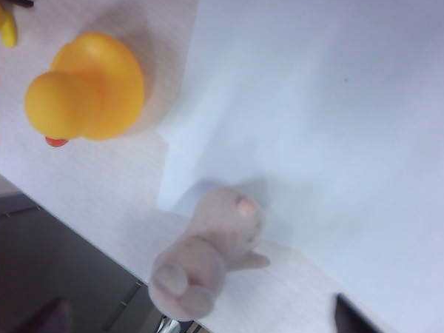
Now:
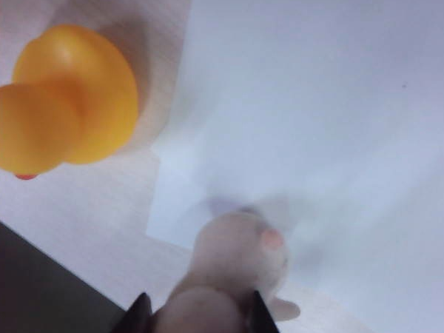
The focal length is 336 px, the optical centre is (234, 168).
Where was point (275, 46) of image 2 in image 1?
[249, 51]
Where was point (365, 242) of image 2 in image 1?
[321, 204]
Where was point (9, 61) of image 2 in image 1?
[44, 62]
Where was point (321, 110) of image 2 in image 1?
[284, 99]
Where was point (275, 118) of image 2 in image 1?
[250, 105]
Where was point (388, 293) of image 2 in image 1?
[341, 247]
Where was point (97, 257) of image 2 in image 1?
[105, 224]
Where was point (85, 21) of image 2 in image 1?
[106, 32]
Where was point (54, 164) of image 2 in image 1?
[81, 132]
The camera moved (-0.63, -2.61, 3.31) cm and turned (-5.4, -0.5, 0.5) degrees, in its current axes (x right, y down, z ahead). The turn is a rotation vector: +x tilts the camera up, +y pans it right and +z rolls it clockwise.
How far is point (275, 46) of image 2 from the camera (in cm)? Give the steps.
Match in image 1: (249, 51)
Lens distortion: small
Corrected for the turn = (249, 51) rotated by (5.4, 0.5, -0.5) degrees = (251, 14)
Disparity in y = 14 − 46 = -32 px
Pixels from centre = 14 − 168 = -154 px
Depth = (focal length × move down − pixels from centre × move ahead) / disparity = (336 × (-2.61) − (-154) × 3.31) / (-32) = (-876.96 − (-509.74)) / (-32) = -367.22 / (-32) = 11.5 cm
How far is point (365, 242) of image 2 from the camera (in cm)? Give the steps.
Match in image 1: (321, 204)
Lens distortion: small
Corrected for the turn = (321, 204) rotated by (5.4, 0.5, -0.5) degrees = (324, 171)
Disparity in y = 171 − 242 = -71 px
Pixels from centre = 171 − 168 = 3 px
Depth = (focal length × move down − pixels from centre × move ahead) / disparity = (336 × (-2.61) − 3 × 3.31) / (-71) = (-876.96 − 9.93) / (-71) = -886.89 / (-71) = 12.5 cm
